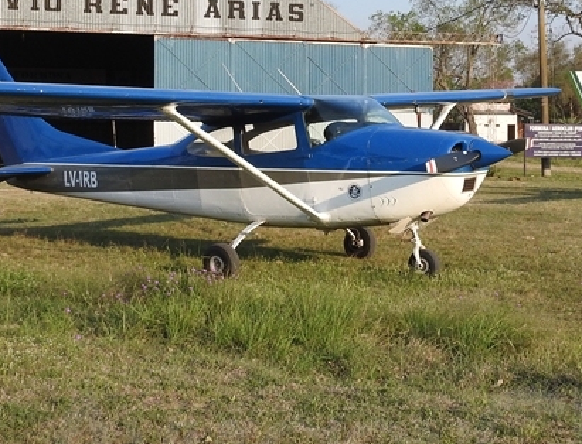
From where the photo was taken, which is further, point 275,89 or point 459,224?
point 275,89

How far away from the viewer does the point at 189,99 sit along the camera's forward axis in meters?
10.5

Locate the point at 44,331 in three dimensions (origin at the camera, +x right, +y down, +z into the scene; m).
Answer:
(-1.63, 0.73, 7.10)

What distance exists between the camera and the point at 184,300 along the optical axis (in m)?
7.43

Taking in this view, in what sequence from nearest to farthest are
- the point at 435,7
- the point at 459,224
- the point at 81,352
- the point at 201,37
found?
1. the point at 81,352
2. the point at 459,224
3. the point at 201,37
4. the point at 435,7

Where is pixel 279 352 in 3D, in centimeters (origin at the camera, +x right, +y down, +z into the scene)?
(-6, 79, 627)

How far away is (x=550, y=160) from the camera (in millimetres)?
27986

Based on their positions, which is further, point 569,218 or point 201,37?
point 201,37

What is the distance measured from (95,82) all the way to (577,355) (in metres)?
40.8

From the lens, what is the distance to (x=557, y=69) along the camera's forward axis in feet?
207

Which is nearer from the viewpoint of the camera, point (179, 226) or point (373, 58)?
point (179, 226)

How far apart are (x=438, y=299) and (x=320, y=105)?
11.4 ft

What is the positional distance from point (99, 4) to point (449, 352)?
25227 mm

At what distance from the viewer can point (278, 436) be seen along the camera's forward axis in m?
4.75

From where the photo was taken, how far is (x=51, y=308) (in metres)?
7.68

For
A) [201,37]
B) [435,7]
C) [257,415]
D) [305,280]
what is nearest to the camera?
[257,415]

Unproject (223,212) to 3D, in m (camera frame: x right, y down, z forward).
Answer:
(-0.76, -0.11, 11.85)

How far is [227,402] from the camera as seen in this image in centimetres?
533

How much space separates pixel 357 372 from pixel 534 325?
147 centimetres

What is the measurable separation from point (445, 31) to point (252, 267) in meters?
48.6

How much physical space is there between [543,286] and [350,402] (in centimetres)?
458

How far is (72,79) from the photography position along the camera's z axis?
43781 millimetres

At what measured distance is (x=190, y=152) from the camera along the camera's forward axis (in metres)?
12.1
